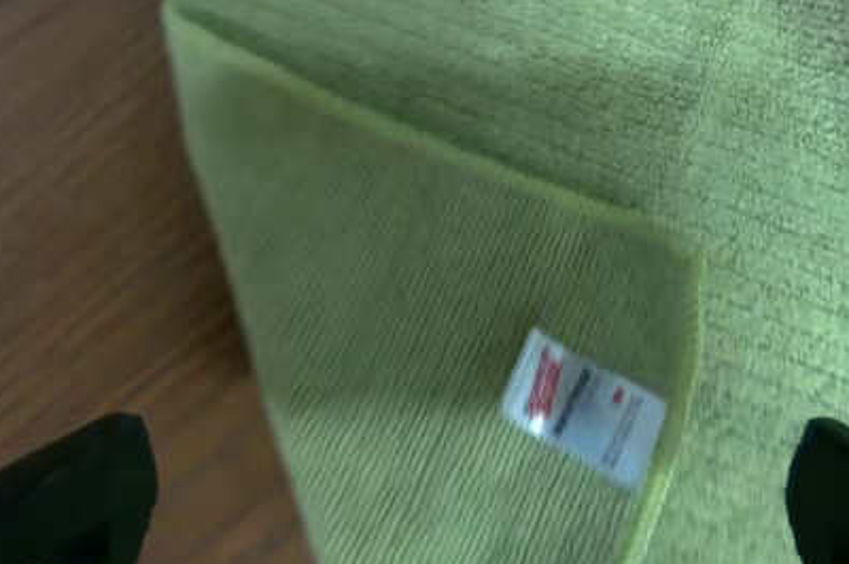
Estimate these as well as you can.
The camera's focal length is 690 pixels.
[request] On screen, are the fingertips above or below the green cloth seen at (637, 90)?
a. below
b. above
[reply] a
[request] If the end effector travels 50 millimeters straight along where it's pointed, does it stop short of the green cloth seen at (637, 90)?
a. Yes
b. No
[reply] a
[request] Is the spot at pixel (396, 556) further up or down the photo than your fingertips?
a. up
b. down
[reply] b
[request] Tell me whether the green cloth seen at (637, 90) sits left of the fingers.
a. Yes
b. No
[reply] b
